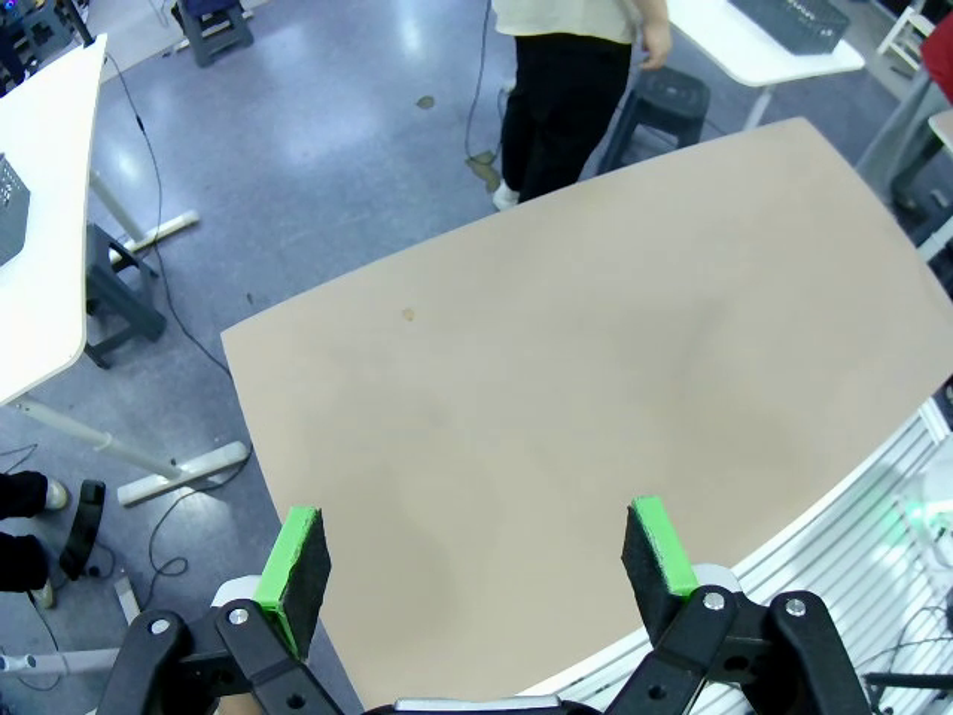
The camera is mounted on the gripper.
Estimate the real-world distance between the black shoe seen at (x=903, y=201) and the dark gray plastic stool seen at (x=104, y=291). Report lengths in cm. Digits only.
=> 336.2
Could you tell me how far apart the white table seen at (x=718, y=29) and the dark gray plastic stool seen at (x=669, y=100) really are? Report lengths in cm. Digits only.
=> 52.2
